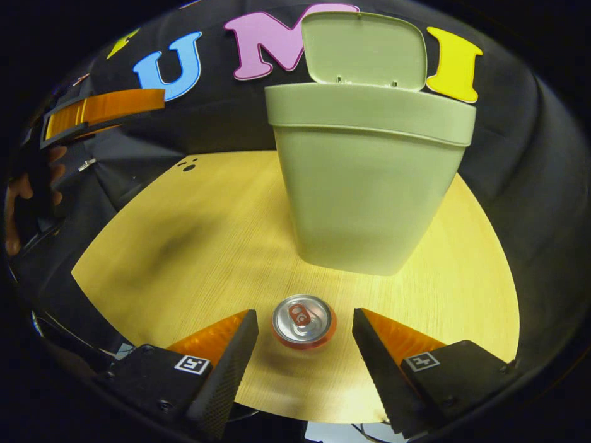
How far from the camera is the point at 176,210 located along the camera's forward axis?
19.07 inches

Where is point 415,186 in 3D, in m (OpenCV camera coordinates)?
(0.107, -0.037, 0.157)

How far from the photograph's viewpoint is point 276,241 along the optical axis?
362mm

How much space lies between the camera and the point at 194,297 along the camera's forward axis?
0.285 meters

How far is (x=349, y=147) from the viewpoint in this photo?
153 mm

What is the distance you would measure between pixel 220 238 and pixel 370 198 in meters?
0.306

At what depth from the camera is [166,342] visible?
217 mm

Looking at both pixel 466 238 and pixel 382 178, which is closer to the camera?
pixel 382 178

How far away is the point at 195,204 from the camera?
491 millimetres

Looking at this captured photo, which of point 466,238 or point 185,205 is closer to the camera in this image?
point 466,238

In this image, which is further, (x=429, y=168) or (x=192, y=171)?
(x=192, y=171)

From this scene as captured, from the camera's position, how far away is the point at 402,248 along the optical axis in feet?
0.736

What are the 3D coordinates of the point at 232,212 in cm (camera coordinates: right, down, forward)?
(-14.3, -2.5, 44.4)

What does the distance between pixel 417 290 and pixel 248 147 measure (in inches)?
28.15

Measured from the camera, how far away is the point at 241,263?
0.332 m

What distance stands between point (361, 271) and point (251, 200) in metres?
0.307

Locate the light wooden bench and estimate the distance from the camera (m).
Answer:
[201,248], 0.370 m

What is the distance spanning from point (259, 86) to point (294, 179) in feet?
1.477
